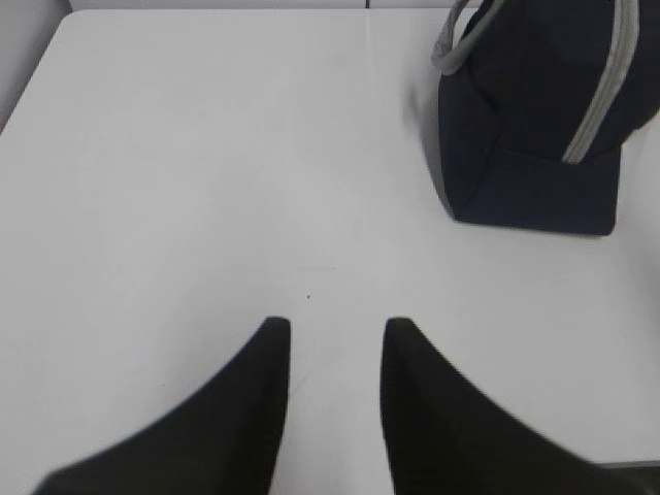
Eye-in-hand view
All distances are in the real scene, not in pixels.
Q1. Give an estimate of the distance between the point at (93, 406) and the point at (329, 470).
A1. It's about 16.4 cm.

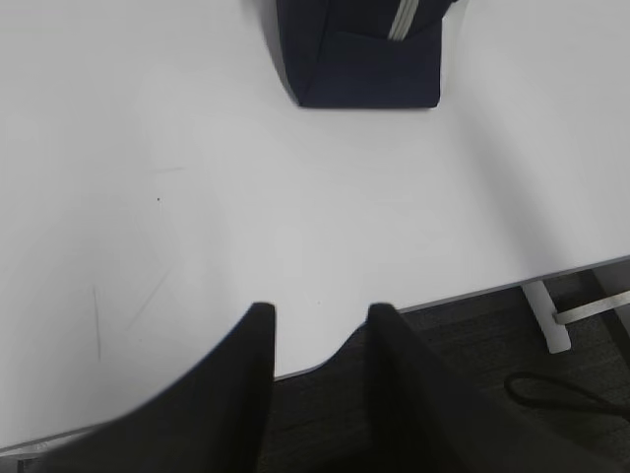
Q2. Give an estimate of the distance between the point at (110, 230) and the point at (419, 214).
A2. It's about 24.4 cm.

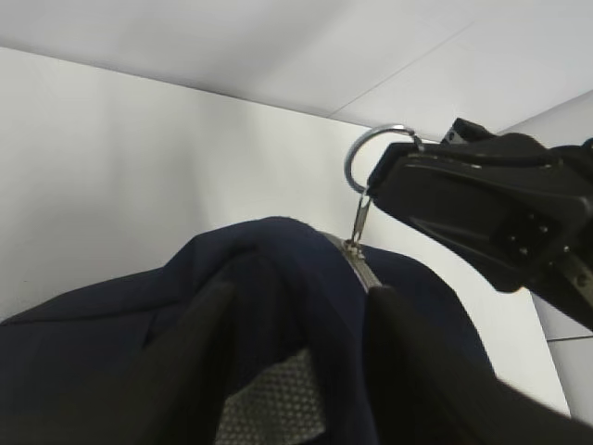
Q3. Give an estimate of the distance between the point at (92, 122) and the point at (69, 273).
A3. It's about 11.6 cm.

